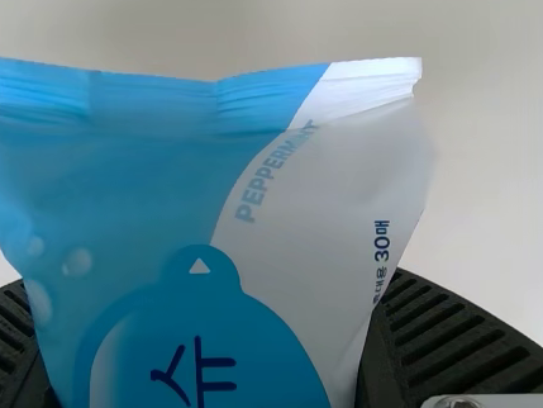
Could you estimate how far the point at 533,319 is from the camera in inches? Depth: 8.1 inches.
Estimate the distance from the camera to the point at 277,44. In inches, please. Somewhere near 8.6 inches.
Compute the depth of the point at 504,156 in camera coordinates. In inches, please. 8.2 inches, roughly.
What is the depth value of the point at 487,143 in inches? The depth is 8.2 inches.
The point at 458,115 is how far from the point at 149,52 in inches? ~5.4 inches
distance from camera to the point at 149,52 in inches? 8.9 inches from the camera.
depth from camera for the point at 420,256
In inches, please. Around 8.3 inches.
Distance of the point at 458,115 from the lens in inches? About 8.3 inches from the camera.
